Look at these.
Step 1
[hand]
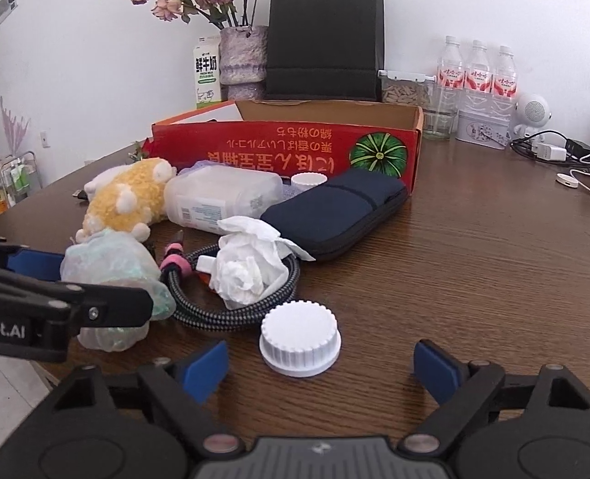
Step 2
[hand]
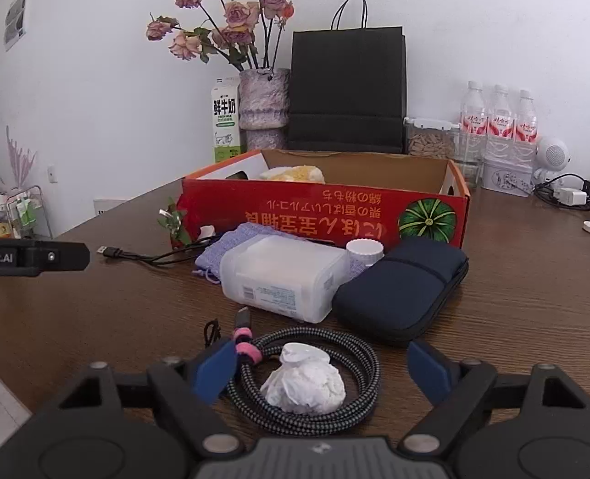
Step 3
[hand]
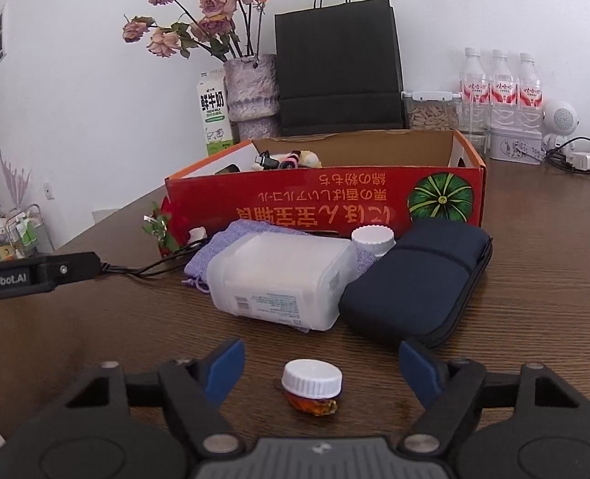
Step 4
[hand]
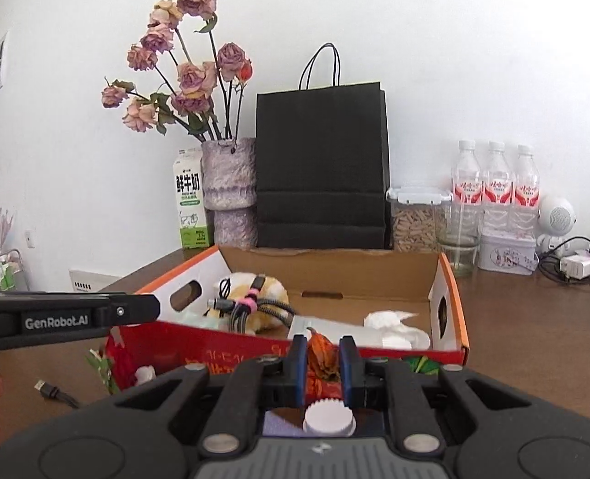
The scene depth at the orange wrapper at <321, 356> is 12.7 centimeters.
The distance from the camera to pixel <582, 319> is 33.2 centimeters.
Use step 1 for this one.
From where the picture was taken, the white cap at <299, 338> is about 16.0 centimeters away.
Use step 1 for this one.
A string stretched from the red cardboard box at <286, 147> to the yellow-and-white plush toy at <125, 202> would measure 18.3 centimeters.
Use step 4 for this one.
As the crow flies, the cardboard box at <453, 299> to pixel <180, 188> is 65.4 centimeters.
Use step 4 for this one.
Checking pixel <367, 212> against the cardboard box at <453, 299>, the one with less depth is the cardboard box at <453, 299>.
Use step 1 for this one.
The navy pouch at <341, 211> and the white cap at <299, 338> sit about 12.0 centimeters from each other.
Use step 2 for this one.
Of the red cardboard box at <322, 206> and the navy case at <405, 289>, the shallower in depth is the navy case.
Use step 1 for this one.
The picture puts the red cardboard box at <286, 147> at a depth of 36.3 centimeters.
